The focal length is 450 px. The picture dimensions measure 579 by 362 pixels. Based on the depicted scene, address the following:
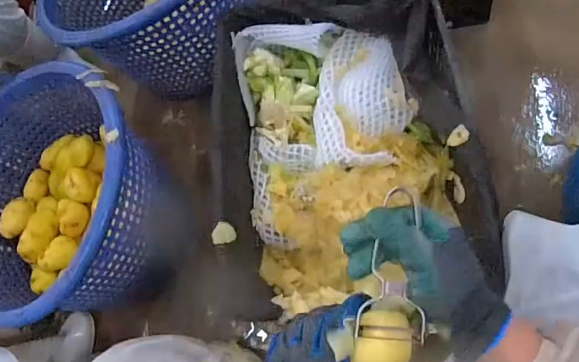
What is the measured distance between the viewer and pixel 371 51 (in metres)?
0.653

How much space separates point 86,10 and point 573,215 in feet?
3.535

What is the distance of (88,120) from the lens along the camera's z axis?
2.902ft

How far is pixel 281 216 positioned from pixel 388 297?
376 mm

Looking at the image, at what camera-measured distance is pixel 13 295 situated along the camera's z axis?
70.8cm

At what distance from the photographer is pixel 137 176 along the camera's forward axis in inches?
27.39

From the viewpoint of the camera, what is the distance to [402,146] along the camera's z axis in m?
0.666

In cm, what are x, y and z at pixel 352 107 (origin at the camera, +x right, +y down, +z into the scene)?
(9.0, -10.7, 63.9)

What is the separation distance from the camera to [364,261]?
0.352 meters

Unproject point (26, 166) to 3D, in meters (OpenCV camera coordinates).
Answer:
(-0.555, -0.049, 0.842)

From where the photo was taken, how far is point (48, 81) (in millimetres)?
794

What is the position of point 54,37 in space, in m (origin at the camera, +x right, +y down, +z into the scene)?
(-0.444, -0.290, 0.751)

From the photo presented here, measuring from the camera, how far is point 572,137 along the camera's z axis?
29.73 inches

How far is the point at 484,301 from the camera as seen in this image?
30.5cm
